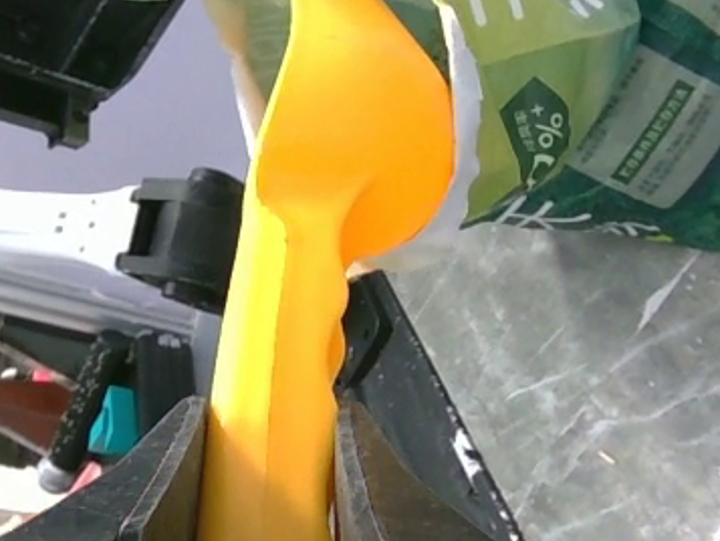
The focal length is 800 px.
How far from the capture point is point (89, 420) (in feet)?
2.767

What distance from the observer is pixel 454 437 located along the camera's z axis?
1.357 feet

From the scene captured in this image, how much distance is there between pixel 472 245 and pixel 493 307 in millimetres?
49

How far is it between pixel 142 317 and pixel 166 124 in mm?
219

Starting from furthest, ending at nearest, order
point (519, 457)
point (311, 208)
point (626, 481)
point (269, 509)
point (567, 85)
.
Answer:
point (519, 457) → point (626, 481) → point (567, 85) → point (311, 208) → point (269, 509)

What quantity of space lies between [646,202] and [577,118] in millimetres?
69

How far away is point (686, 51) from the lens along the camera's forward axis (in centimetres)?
27.1

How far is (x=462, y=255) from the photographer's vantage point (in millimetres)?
460

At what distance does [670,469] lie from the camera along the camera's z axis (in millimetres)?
296

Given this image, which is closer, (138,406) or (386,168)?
(386,168)

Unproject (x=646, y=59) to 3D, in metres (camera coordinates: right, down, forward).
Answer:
(0.094, -0.069, 0.273)

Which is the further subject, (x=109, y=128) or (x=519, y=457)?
(x=109, y=128)

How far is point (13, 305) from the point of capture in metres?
0.811

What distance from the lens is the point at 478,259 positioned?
0.444m

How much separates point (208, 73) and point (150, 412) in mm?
336

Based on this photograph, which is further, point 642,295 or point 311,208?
point 642,295

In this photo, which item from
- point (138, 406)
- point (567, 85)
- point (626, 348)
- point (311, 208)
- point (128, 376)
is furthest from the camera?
point (128, 376)

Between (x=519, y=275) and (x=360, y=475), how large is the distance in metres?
0.319

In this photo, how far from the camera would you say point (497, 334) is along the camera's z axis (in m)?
0.412

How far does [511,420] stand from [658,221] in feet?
0.413

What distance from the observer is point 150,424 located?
2.411ft

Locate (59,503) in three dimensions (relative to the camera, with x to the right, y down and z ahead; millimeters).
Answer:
(-35, 27, 89)

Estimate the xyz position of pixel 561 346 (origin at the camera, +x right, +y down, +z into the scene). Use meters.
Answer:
(0.091, 0.035, 0.367)
